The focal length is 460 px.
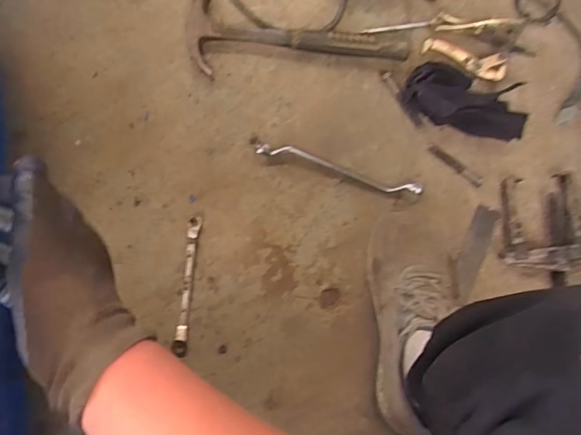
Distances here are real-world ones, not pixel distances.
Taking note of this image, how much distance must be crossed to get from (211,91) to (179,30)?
0.324 feet

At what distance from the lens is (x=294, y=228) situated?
678 mm

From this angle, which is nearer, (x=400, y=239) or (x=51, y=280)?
(x=51, y=280)

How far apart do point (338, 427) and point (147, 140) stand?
497 mm

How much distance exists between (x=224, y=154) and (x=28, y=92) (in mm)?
291

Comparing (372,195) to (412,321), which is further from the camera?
(372,195)

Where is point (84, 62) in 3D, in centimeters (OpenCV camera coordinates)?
(-29.9, -22.6, 67.4)

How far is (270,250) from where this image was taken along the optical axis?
67.4 cm

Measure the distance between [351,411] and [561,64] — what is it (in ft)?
1.97

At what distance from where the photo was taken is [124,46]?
2.226ft

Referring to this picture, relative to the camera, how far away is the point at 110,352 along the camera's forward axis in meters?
0.28

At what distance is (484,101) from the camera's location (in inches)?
25.87

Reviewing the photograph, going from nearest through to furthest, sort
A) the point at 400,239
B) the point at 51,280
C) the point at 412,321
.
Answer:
the point at 51,280, the point at 412,321, the point at 400,239

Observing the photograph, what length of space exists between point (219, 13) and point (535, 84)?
1.559 ft

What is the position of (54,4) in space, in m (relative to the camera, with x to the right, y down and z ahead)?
(-0.342, -0.308, 0.672)

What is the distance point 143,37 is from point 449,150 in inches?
18.87

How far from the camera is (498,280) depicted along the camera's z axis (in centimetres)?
68.2

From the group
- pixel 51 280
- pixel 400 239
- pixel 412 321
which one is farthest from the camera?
pixel 400 239

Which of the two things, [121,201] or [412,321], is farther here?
[121,201]

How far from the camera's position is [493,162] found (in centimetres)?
69.3

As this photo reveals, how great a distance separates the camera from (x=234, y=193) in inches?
26.64

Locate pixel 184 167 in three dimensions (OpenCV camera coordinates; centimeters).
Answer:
(-15.3, -7.2, 67.5)

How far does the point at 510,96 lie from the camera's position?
0.69m
